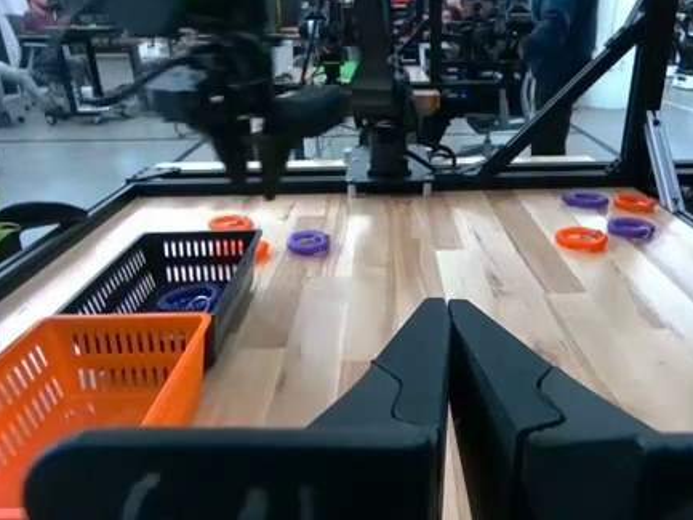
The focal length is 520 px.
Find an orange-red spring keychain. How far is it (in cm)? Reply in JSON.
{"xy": [580, 239], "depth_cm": 57.9}
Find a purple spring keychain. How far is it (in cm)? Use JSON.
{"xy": [309, 240], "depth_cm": 59.5}
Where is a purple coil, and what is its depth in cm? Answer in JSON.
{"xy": [589, 200], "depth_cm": 69.7}
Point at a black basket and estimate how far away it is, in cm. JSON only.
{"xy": [170, 261], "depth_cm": 48.8}
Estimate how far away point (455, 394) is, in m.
0.089
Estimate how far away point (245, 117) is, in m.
0.422
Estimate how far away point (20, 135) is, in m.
3.611
